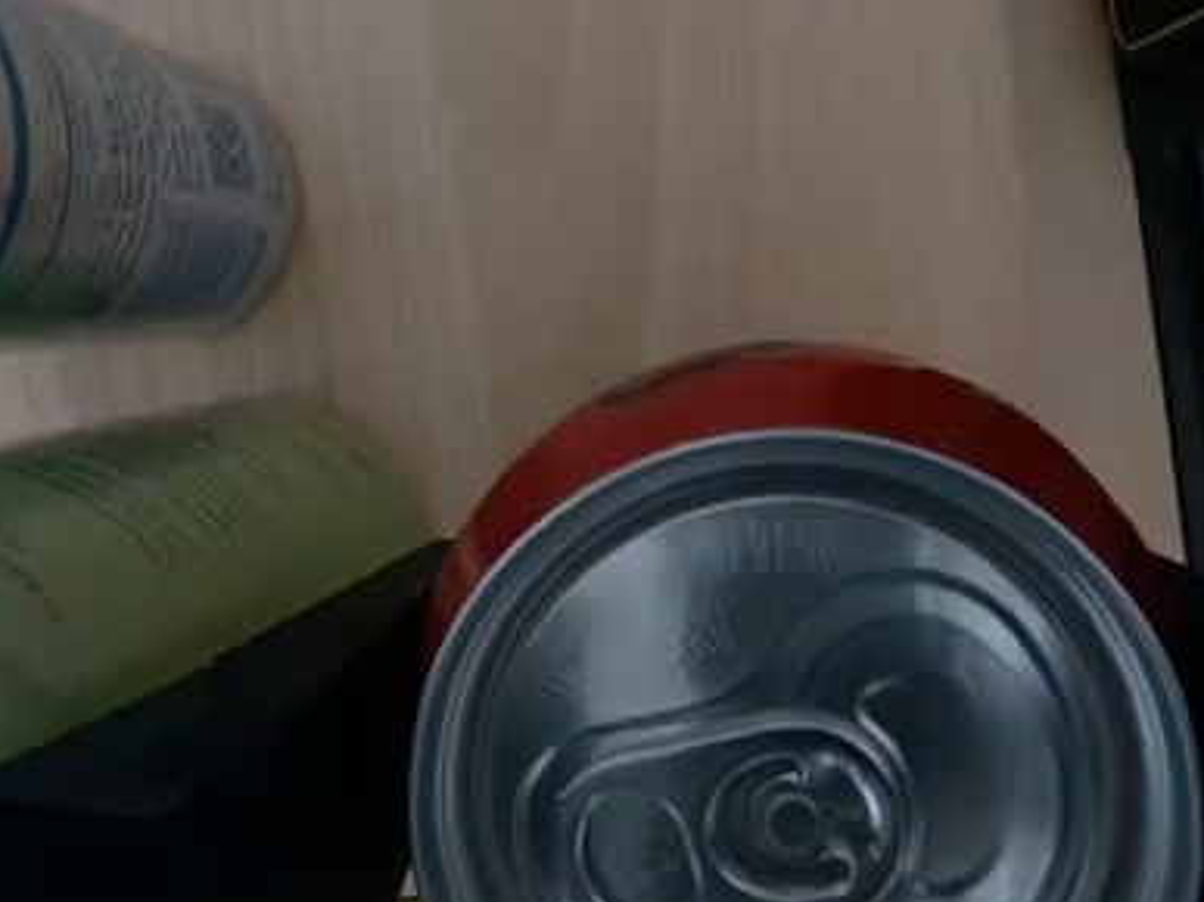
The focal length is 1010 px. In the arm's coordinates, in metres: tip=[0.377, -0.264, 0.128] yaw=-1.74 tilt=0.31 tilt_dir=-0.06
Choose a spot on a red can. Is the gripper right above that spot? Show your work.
Red can: at (788, 692)
Going straight down, the gripper lands at: (791, 595)
Gap right in the picture ~ -0.002 m
Gap up in the picture ~ 0.000 m
Picture right, in the arm's axes = (cos(yaw), sin(yaw)) = (cos(-1.74), sin(-1.74)) = (-0.168, -0.986)
Picture up, in the arm's axes = (-sin(yaw), cos(yaw)) = (0.986, -0.168)
Move = gap right * picture right + gap up * picture up = -0.002 * (-0.168, -0.986) + 0.000 * (0.986, -0.168) = (0.000, 0.002) m
Goal = tip + move = (0.377, -0.264) + (0.000, 0.002) = (0.377, -0.262) m
Length of the move = sqrt(0.000**2 + 0.002**2) = 0.002 m
Lined up (within 0.02 m)? 0.002 < 0.02, so yes
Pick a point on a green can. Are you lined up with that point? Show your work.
Green can: at (38, 583)
Going straight down, the gripper lands at: (791, 595)
Gap right in the picture ~ -0.075 m
Gap up in the picture ~ 0.003 m
Picture right, in the arm's axes = (cos(yaw), sin(yaw)) = (cos(-1.74), sin(-1.74)) = (-0.168, -0.986)
Picture up, in the arm's axes = (-sin(yaw), cos(yaw)) = (0.986, -0.168)
Move = gap right * picture right + gap up * picture up = -0.075 * (-0.168, -0.986) + 0.003 * (0.986, -0.168) = (0.016, 0.073) m
Goal = tip + move = (0.377, -0.264) + (0.016, 0.073) = (0.393, -0.191) m
Length of the move = sqrt(0.016**2 + 0.073**2) = 0.075 m
Lined up (within 0.02 m)? 0.075 >= 0.02, so no
